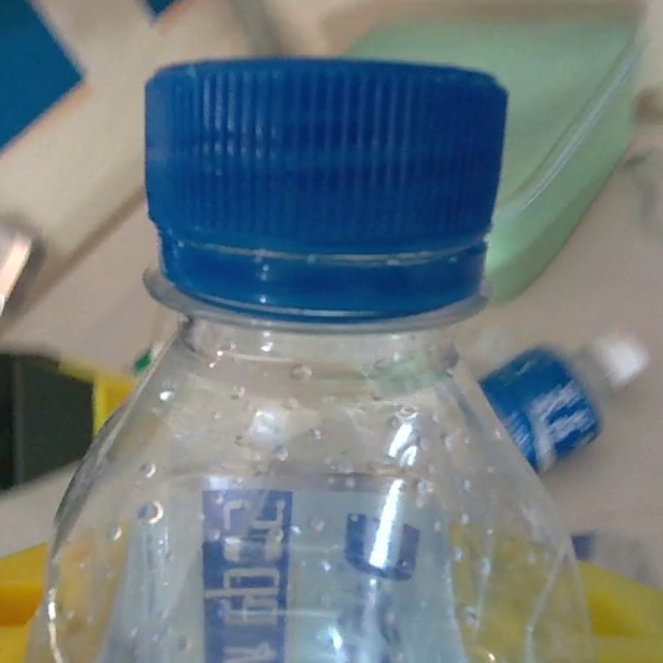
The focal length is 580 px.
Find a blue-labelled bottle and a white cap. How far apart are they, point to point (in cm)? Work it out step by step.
Blue-labelled bottle: at (549, 396), depth ≈ 30.8 cm
White cap: at (618, 352), depth ≈ 32.4 cm
Gap in the image plane ≈ 5.2 cm
Depth gap = 32.4 − 30.8 = 1.6 cm
Straight-line distance = √(gap in the image plane² + depth gap²) = √(5.2² + 1.6²) = 5.4 cm
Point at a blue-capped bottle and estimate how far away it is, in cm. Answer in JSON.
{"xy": [350, 582], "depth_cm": 6.1}
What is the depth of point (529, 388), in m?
0.312
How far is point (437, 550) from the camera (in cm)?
6.4
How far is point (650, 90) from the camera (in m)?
0.485
